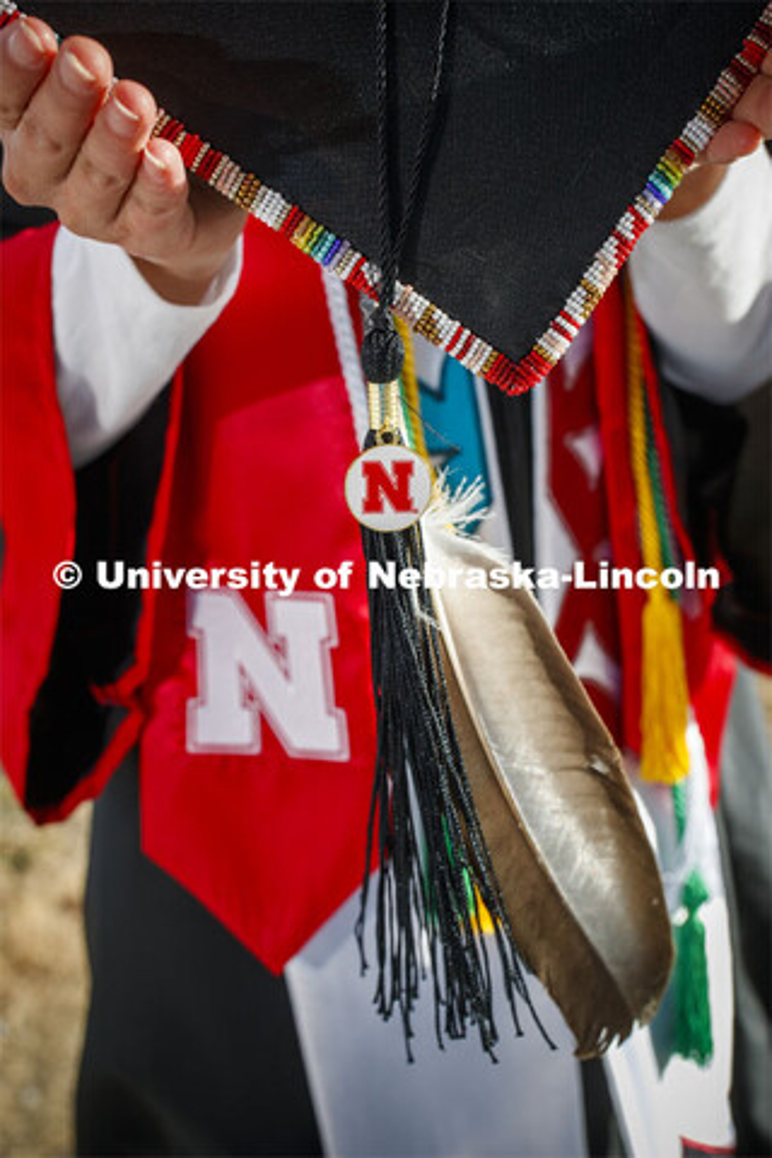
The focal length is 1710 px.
- The black tassel @ column 425, row 823: how wide? Measure in inches.
= 1.6
- The white round medallion @ column 389, row 488: how wide? Measure in inches.
= 1.2
- The white letter n on stole @ column 266, row 676: how wide? Measure in inches.
= 2.9
- The feather quill @ column 551, row 804: how wide? Measure in inches.
= 2.1
- Who is nearer to the camera, the white letter n on stole @ column 266, row 676 or the black tassel @ column 425, row 823?
= black tassel
- What is the longest measurement of the black tassel @ column 425, row 823? Measure in inches.
= 8.5
- I'm wondering how far the black tassel @ column 425, row 823 is from the feather quill @ column 551, row 804. Measure in inches.
= 1.9
